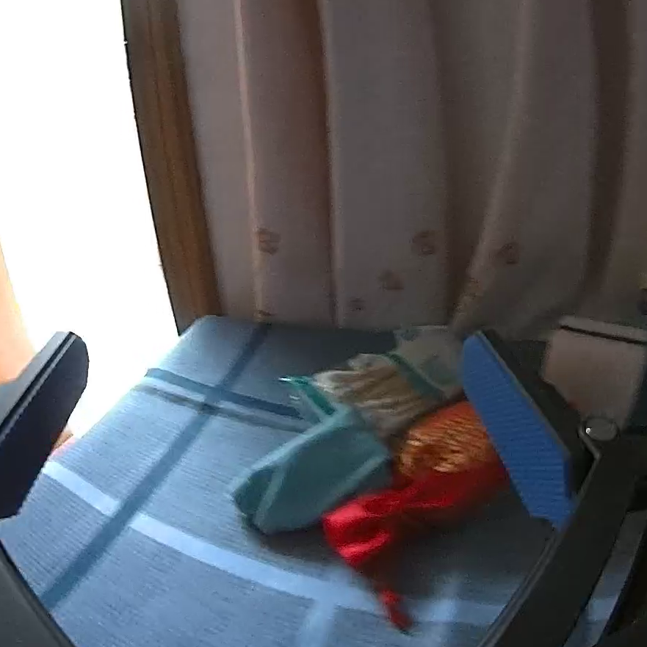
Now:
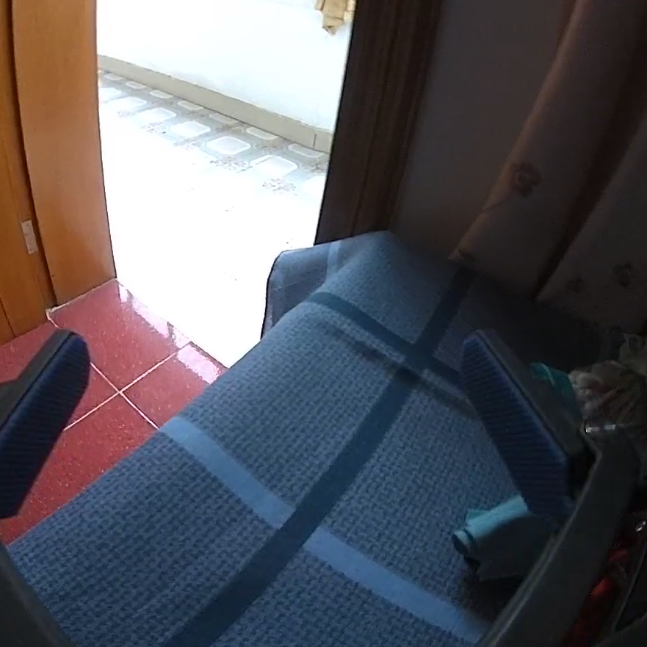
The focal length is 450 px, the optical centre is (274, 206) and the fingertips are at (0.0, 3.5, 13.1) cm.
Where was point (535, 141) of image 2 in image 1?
[258, 210]
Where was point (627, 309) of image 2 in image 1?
[413, 306]
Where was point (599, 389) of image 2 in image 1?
[350, 379]
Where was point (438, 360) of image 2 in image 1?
[235, 393]
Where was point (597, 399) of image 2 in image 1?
[347, 387]
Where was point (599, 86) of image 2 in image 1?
[284, 151]
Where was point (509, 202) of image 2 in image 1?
[266, 262]
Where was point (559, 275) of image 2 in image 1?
[341, 302]
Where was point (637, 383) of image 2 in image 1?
[395, 362]
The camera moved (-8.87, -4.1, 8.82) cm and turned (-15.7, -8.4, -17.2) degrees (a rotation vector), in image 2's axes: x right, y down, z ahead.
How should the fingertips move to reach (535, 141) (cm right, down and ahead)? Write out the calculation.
In image 1: (258, 210)
Lens distortion: too large to triangulate
Estimated depth ~ 20.0 cm
Right of the camera ~ 13.3 cm
Down from the camera ~ -3.3 cm
From the fingertips = (right, down, depth) - fingertips = (13.3, -3.3, 20.0) - (0.0, 3.5, 13.1) = (13.3, -6.8, 6.9) cm
If I closed now, would that point be between the fingertips? no
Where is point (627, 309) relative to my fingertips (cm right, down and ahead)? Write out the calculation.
In image 1: (413, 306)
Lens distortion: too large to triangulate
Estimated depth ~ 20.6 cm
Right of the camera ~ 21.5 cm
Down from the camera ~ 6.3 cm
From the fingertips = (right, down, depth) - fingertips = (21.5, 6.3, 20.6) - (0.0, 3.5, 13.1) = (21.5, 2.8, 7.5) cm
If I closed now, would that point be between the fingertips? no
